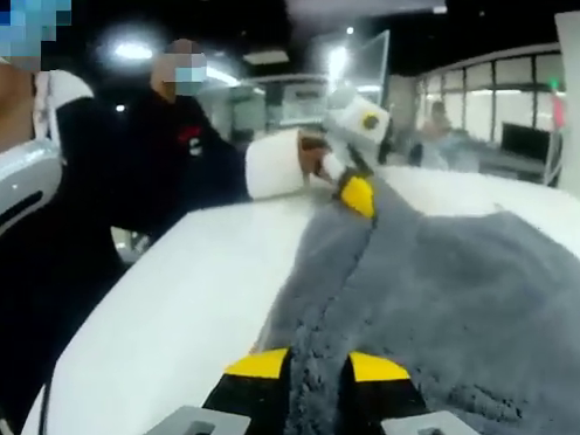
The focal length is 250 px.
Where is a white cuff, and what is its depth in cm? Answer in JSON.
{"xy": [273, 158], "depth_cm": 36.8}
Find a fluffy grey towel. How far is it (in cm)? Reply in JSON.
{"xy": [501, 328], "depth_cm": 10.9}
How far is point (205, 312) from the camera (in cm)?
17.6
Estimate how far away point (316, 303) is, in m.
0.145
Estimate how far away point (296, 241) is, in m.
0.276
